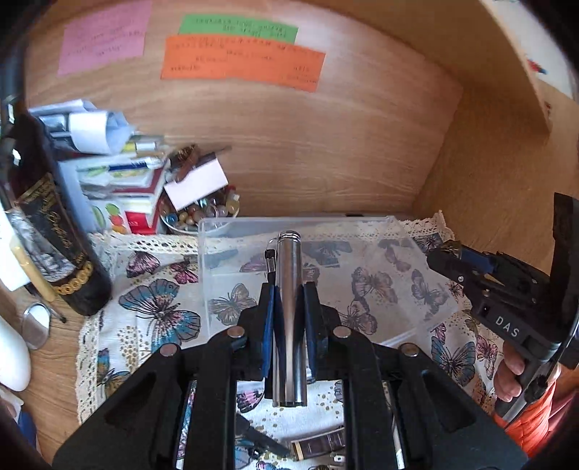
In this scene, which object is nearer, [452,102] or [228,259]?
[228,259]

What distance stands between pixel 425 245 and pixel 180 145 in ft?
1.519

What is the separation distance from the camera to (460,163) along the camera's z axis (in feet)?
1.103

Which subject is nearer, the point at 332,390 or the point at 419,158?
the point at 332,390

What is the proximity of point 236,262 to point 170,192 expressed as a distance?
0.389 feet

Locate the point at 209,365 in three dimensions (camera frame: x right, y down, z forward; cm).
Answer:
(-2.5, 4.1, 5.7)

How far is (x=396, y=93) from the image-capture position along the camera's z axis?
284mm

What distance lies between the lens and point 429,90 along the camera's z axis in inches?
11.13

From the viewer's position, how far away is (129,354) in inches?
5.97

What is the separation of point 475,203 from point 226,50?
0.481 metres

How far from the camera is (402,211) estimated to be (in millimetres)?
491

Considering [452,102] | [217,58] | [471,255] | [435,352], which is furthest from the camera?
[452,102]

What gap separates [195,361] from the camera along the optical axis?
2.49 inches

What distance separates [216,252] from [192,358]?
21.1cm

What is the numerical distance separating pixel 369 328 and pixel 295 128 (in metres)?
0.289

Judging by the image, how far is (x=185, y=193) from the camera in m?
0.237

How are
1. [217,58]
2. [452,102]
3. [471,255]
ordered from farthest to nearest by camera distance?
[452,102]
[217,58]
[471,255]

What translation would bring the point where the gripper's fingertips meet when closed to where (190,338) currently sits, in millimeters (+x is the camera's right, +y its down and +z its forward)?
(-97, 68, 53)

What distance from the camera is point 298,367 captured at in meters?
0.087

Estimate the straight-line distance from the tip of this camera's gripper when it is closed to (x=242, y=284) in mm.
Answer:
135

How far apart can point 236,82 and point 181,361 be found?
0.293m

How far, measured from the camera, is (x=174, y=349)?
0.206ft

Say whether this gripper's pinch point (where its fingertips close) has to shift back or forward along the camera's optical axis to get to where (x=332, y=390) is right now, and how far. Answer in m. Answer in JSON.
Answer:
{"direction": "forward", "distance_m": 0.045}

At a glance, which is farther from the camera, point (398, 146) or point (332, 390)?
point (398, 146)

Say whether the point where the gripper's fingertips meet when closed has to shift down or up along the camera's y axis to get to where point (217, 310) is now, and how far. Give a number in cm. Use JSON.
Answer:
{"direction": "down", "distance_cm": 4.7}

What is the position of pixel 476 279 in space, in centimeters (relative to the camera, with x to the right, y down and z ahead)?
(13.3, 3.3, 11.5)

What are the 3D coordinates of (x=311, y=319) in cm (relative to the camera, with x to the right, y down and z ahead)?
(0.9, 3.5, 8.6)
